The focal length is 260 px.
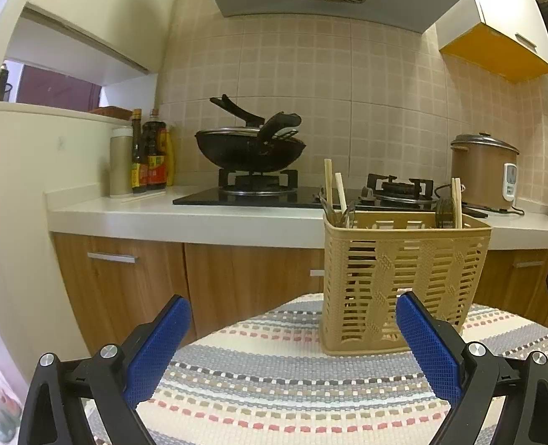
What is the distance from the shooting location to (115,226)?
434 millimetres

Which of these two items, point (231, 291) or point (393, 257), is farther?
point (231, 291)

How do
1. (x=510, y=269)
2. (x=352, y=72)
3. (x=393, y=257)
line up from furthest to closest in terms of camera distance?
(x=352, y=72) → (x=510, y=269) → (x=393, y=257)

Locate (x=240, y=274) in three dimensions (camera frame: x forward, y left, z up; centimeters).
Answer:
(44.9, 6.0, -9.3)

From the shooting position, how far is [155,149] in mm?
812

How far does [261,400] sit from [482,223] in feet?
0.978

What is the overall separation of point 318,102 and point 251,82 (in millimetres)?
281

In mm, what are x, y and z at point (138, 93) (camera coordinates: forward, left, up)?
(916, 610, 567)

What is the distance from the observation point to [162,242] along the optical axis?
44.3cm

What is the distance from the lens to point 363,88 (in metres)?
0.880

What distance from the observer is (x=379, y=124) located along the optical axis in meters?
0.907

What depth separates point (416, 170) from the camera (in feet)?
3.060

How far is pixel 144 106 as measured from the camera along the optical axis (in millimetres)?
930

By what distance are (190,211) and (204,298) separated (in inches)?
6.63

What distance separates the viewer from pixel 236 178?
0.693 metres

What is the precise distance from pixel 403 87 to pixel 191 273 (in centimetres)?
103.1

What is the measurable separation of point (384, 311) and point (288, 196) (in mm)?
408

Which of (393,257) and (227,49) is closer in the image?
(393,257)

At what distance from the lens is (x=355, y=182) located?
3.168ft

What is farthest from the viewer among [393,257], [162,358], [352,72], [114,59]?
[352,72]

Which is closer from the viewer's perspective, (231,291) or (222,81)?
(231,291)

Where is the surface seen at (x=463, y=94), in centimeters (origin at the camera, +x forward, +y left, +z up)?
(82.7, -85.4, 59.6)

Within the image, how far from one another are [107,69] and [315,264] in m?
1.060
